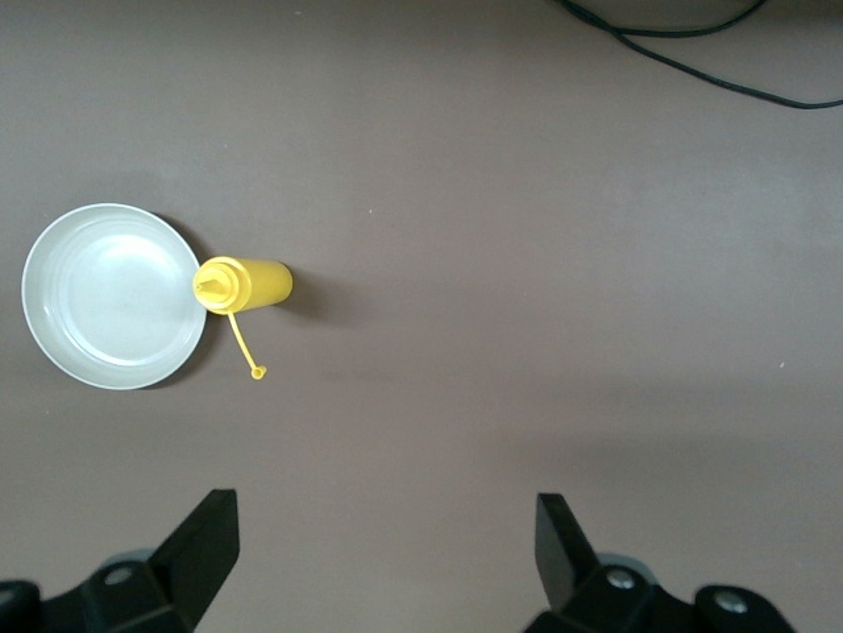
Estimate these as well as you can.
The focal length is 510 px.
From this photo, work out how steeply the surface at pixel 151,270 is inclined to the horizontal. 2 deg
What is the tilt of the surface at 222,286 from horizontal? 25 deg
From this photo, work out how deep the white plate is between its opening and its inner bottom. 1.9 cm
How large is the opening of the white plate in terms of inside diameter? 18.4 cm
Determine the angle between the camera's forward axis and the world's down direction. 6 deg
